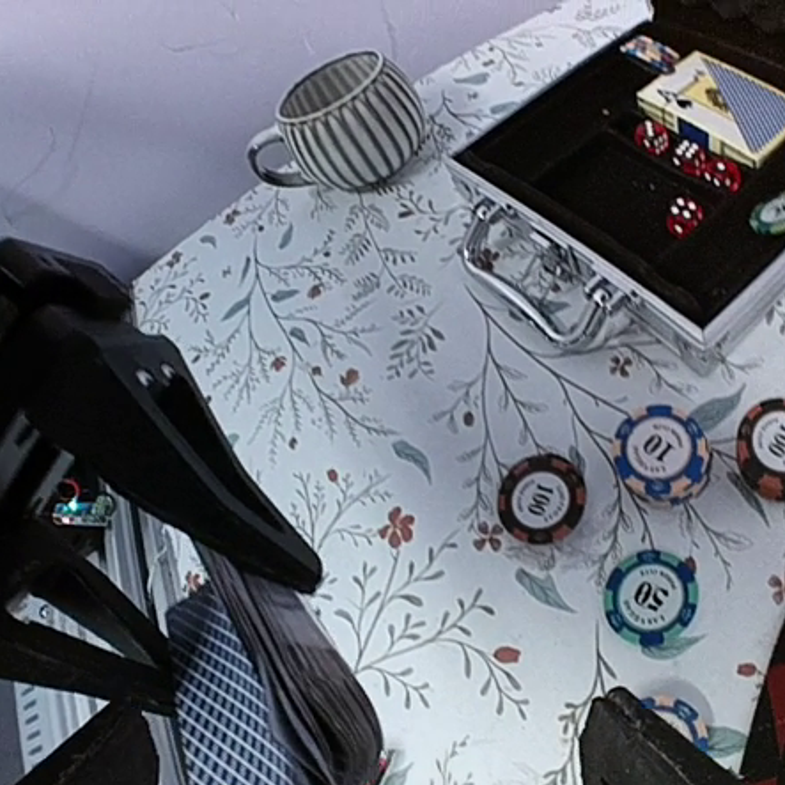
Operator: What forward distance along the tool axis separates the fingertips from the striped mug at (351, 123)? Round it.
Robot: Roughly 0.35 m ahead of the tips.
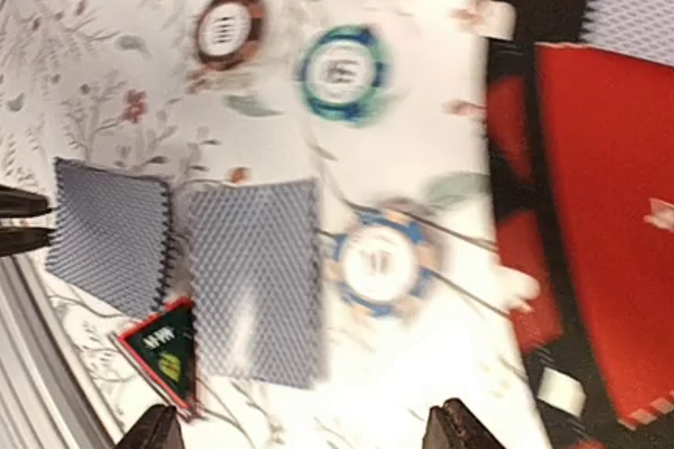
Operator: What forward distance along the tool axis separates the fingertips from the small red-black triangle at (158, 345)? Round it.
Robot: Roughly 0.11 m ahead of the tips.
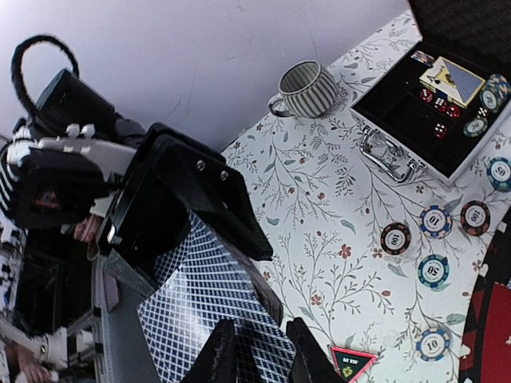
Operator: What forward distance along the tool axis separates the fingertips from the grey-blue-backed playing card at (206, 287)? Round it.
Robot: Roughly 0.02 m ahead of the tips.
